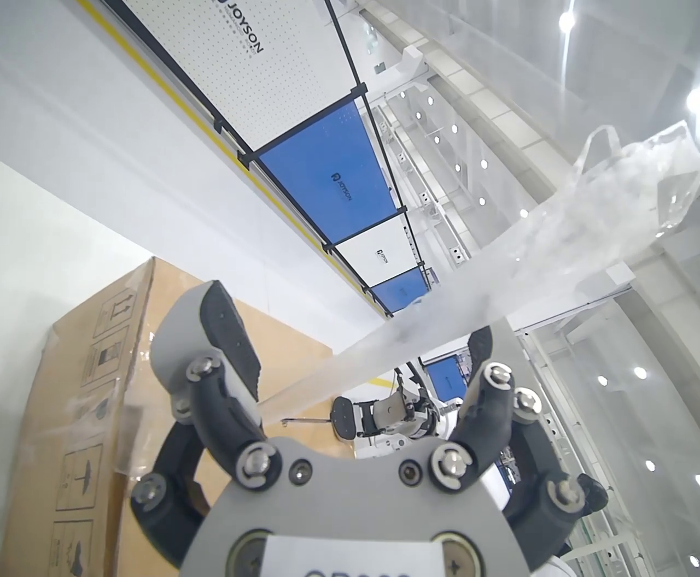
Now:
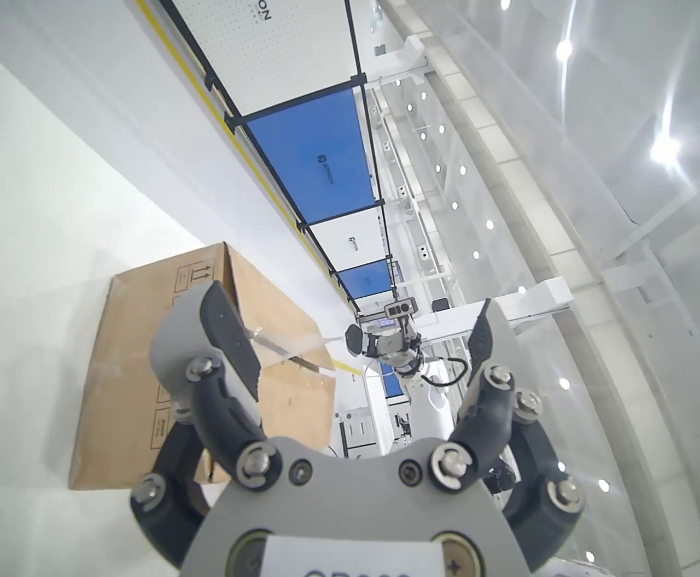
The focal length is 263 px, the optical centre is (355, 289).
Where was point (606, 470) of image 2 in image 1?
[698, 463]
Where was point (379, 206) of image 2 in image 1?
[402, 214]
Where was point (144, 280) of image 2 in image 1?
[73, 323]
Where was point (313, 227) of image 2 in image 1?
[339, 247]
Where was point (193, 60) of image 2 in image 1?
[201, 108]
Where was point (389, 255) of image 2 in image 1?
[421, 262]
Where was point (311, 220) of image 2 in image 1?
[336, 240]
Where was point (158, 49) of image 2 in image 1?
[165, 103]
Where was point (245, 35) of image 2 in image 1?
[243, 74]
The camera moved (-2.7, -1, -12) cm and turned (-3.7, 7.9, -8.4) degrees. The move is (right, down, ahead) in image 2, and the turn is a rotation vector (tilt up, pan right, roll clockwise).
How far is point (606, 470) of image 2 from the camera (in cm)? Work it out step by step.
In image 1: (698, 463)
Lens distortion: too large to triangulate
Depth ≈ 455.3 cm
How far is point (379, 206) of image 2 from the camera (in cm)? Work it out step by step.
In image 1: (402, 214)
Lens distortion: small
Without the rotation = (402, 214) rotated by (3.7, -7.9, 8.4) degrees = (378, 202)
Parallax in y = 202 - 206 = -4 px, too small to triangulate
Depth ≈ 344.4 cm
